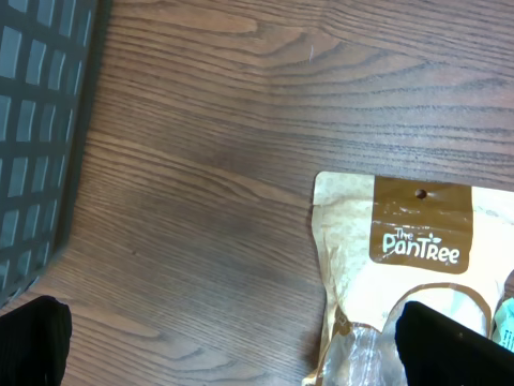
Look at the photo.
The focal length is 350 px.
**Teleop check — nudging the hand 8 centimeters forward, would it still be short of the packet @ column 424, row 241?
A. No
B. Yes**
B

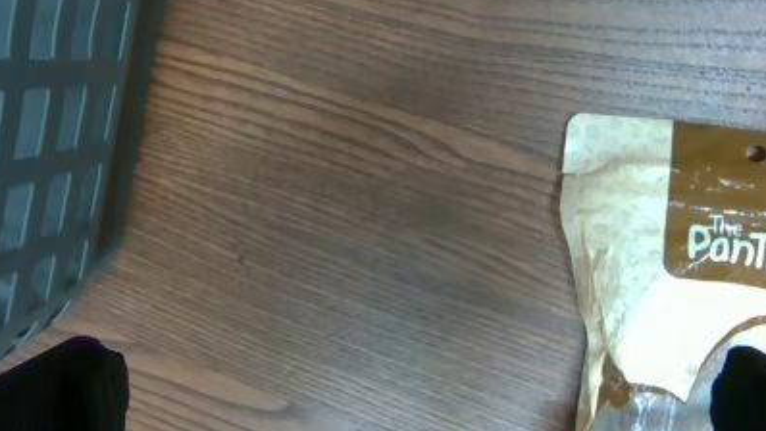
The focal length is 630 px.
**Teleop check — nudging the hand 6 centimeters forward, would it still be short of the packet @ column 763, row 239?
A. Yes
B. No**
A

